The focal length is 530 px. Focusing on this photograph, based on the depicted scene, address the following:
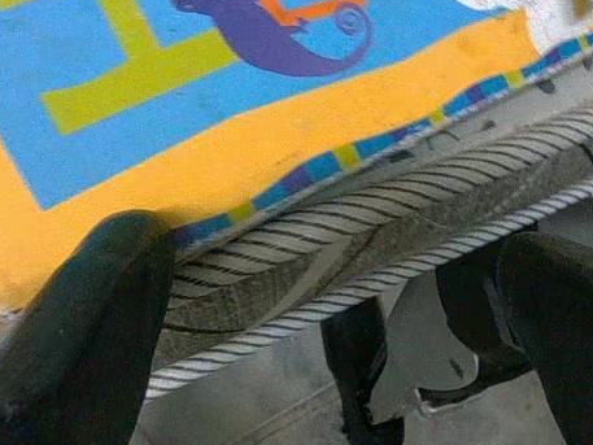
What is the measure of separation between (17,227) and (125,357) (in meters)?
0.039

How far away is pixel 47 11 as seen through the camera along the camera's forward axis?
0.100 metres

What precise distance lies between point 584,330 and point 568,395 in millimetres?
12

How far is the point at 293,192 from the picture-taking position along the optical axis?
4.34 inches

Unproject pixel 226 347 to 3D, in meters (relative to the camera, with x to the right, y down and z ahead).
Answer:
(-0.019, 0.033, 0.143)

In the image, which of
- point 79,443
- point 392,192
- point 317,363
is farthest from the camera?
point 317,363

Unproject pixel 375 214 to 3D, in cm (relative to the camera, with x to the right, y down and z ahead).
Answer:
(1.8, -0.2, 12.0)

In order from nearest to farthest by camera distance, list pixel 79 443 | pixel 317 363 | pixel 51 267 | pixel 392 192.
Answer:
1. pixel 79 443
2. pixel 51 267
3. pixel 392 192
4. pixel 317 363

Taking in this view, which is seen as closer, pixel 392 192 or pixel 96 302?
pixel 96 302

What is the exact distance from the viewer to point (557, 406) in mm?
84

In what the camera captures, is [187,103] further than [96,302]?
Yes

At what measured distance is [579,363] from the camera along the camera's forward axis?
0.078 meters

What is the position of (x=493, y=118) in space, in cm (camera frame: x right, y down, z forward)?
(5.2, -2.7, 13.7)

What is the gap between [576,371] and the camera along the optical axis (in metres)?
0.078

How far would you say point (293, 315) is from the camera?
0.155 meters

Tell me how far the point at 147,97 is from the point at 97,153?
1.4cm

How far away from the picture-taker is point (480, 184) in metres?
0.132

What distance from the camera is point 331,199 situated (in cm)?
11.9

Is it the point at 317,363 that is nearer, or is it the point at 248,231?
the point at 248,231

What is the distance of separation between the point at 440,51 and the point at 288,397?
0.541 metres

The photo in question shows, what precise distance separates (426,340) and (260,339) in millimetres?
261

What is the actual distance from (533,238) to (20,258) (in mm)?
93

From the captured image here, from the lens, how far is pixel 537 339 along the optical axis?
0.090 meters
